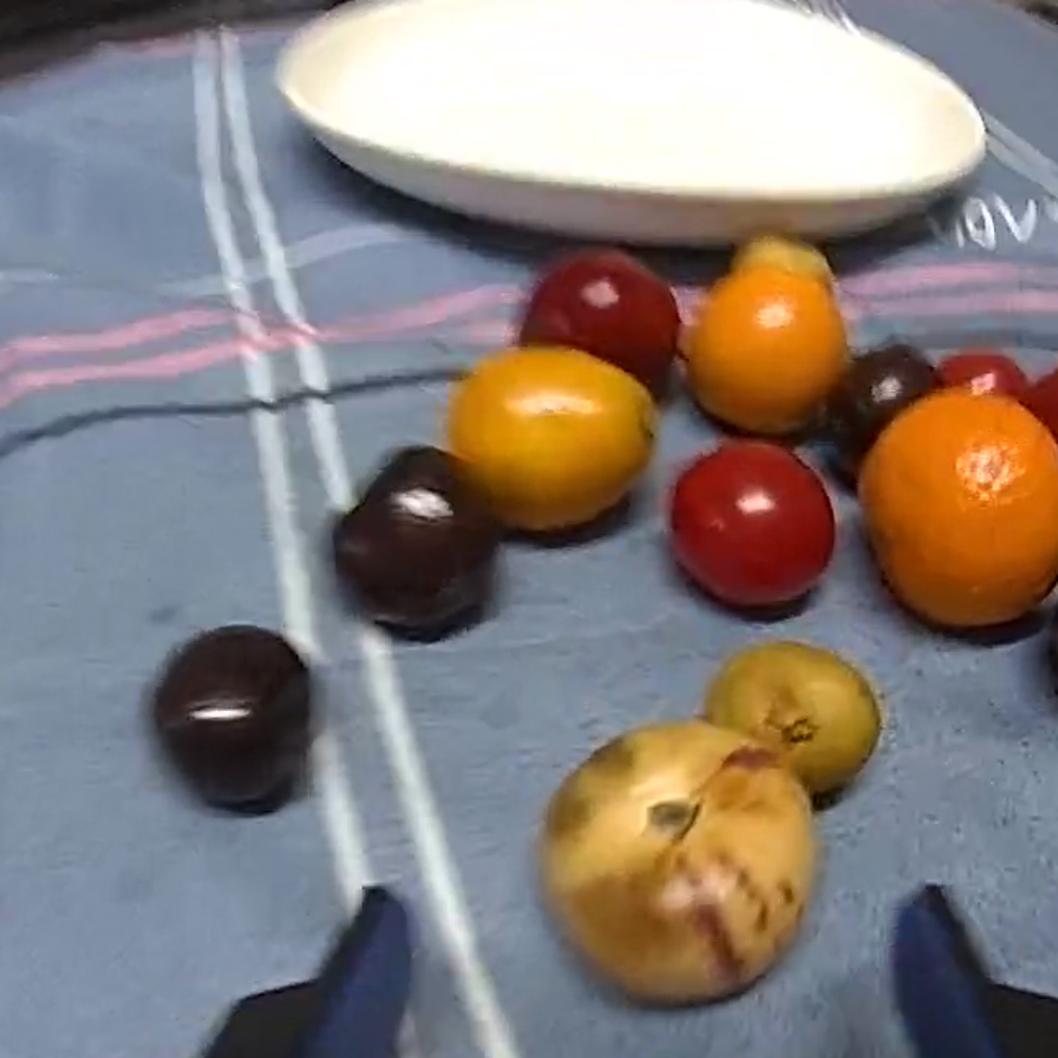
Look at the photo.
Operator: Which way along the image's horizontal axis does the pale yellow round fruit at 682,836 need to go to meet the black stand at 90,0? Reply with left or right.
Robot: left
Operator: To place the pale yellow round fruit at 682,836 at the black stand at 90,0, would a person move it down or up in the picture?
Robot: up
Operator: Pretend the robot grabs the white plate at 564,103 and brings it to the black stand at 90,0. Does the gripper carry it left or right in the frame?
Robot: left
Operator: to bring the white plate at 564,103 to the pale yellow round fruit at 682,836, closer to camera or farther from camera?
Robot: closer
